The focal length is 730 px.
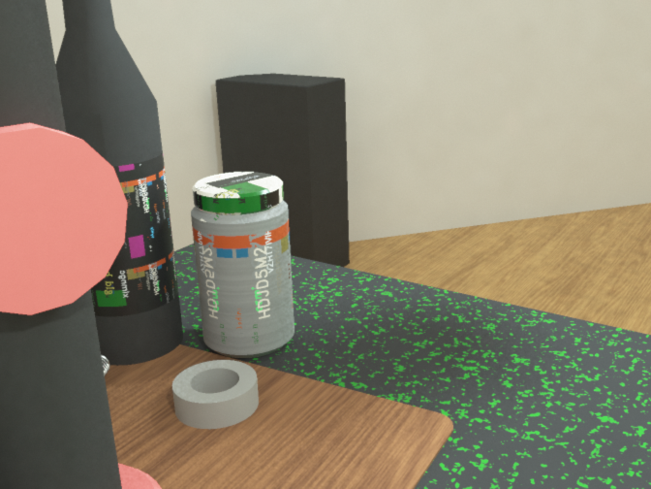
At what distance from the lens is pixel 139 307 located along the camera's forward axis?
0.541 m

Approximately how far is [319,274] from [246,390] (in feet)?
0.812

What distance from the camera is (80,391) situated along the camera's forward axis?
1.016 feet

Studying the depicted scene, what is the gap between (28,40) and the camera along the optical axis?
264 mm

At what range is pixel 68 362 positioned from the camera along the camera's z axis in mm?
301

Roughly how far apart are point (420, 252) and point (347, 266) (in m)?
0.327

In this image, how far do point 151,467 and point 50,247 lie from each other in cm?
20.8

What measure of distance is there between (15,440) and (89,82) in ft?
0.868

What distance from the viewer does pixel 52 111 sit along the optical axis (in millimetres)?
279

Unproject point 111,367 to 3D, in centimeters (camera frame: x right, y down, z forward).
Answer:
(-15.7, 9.1, 55.1)

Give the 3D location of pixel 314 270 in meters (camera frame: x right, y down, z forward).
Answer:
(-0.011, 0.025, 0.720)

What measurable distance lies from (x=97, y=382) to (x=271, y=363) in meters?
0.239

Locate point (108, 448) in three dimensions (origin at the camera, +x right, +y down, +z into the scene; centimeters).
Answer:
(-9.6, 9.1, 33.2)

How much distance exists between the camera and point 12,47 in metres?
0.259

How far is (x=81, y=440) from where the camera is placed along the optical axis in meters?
0.314

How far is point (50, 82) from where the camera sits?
27.8cm

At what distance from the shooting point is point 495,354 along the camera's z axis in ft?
1.797
